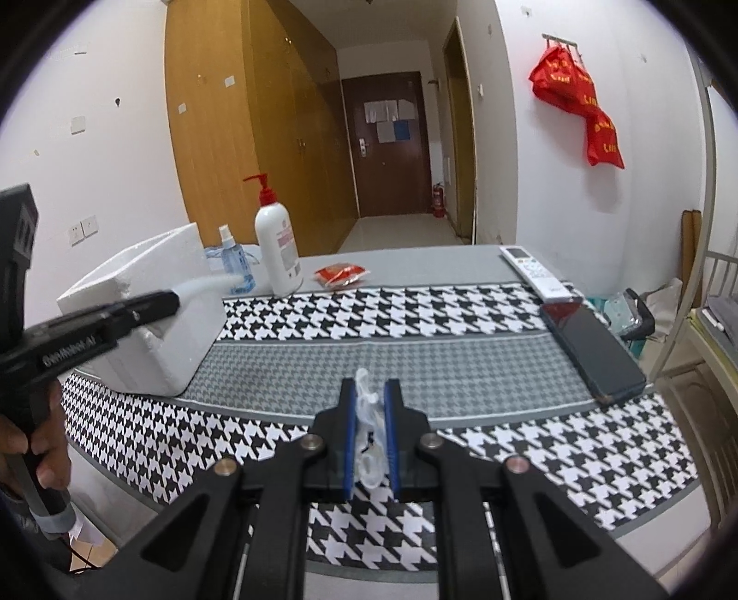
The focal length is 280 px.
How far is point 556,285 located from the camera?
0.34 metres

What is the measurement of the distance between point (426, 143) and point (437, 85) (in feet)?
2.87

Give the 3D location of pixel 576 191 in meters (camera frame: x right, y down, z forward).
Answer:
(1.006, -0.596, 1.008)

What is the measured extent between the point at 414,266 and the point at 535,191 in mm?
1029

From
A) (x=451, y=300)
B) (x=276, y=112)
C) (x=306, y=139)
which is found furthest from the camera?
(x=306, y=139)

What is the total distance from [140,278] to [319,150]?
8.093 feet

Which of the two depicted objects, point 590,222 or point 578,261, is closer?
point 590,222

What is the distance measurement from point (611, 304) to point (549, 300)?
4.577 feet

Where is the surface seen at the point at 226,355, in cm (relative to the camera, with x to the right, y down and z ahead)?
(-18.6, 5.4, 33.1)

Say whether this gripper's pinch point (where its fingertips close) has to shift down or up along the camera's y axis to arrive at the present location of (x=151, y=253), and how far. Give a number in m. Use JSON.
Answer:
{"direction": "up", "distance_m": 0.103}

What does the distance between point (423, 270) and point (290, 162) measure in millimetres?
1634

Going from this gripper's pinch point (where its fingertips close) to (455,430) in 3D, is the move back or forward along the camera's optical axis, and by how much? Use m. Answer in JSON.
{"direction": "forward", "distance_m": 0.080}

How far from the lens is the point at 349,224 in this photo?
10.825 ft

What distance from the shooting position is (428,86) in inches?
106.88

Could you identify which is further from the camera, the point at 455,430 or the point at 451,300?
the point at 451,300

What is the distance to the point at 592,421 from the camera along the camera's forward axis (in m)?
0.18

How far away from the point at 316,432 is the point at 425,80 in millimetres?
4063

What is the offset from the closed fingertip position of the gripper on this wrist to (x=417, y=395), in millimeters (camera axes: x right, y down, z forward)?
(43, 37, 119)

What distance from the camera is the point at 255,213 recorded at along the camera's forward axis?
4.629ft

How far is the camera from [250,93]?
1055mm

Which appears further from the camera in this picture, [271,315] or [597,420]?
[271,315]

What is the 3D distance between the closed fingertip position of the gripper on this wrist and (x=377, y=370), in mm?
154

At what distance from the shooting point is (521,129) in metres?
0.92

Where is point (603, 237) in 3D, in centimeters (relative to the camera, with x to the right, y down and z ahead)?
(125.5, -41.3, 109.2)

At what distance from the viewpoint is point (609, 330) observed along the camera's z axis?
0.827ft

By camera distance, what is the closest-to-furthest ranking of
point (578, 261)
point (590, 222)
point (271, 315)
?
point (271, 315), point (590, 222), point (578, 261)

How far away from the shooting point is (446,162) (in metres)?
2.91
